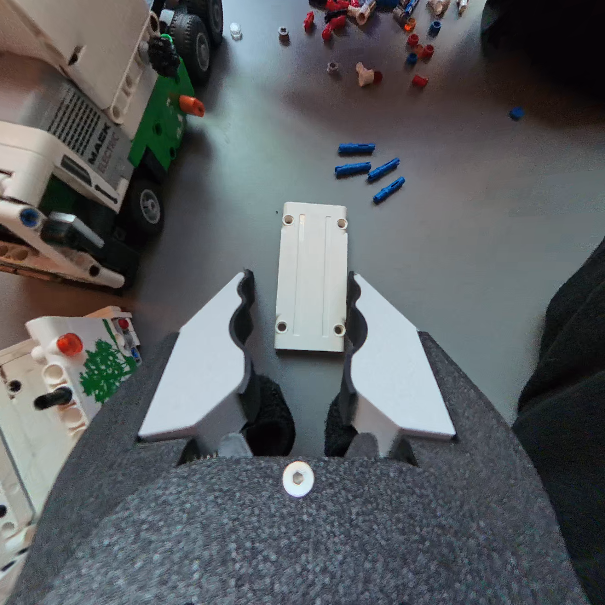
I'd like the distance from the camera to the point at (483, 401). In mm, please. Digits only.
69

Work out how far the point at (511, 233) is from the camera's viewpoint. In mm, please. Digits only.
168

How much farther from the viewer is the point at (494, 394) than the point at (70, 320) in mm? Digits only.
51

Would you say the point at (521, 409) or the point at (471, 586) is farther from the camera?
point at (521, 409)

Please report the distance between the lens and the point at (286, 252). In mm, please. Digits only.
150

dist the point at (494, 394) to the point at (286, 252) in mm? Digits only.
149

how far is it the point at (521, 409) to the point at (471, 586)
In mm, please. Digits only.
152

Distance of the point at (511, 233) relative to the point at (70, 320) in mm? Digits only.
245

